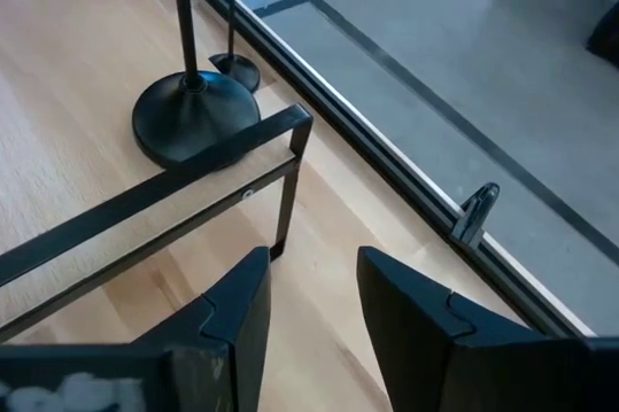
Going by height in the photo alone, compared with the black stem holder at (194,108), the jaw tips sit lower.
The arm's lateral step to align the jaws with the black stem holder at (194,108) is 6 centimetres to the left.
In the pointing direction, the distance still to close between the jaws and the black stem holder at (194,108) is 10 centimetres.
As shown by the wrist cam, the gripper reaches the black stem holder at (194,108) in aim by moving up.
